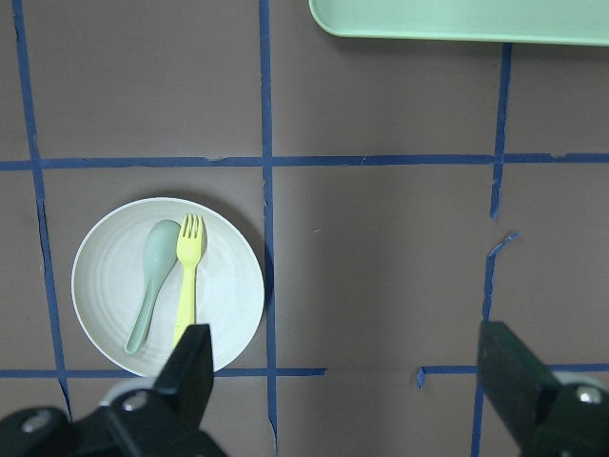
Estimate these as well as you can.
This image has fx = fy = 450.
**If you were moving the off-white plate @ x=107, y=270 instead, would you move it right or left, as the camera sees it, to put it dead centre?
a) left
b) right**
b)

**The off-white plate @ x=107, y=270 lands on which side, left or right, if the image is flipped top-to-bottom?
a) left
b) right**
a)

